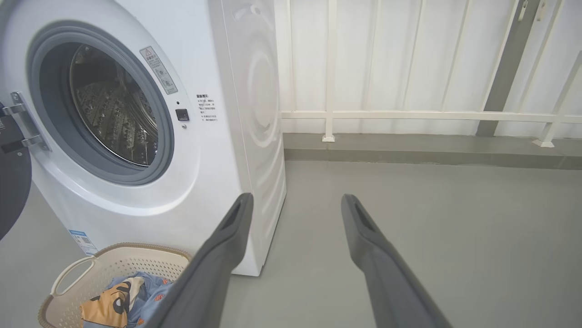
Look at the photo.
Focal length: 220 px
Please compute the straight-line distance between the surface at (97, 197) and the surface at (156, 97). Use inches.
14.3 in
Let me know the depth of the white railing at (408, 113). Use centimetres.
118.4 cm
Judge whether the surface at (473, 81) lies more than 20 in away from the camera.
yes
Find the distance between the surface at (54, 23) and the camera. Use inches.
14.8 in
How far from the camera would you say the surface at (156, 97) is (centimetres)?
41.4 cm
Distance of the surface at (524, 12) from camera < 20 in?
no
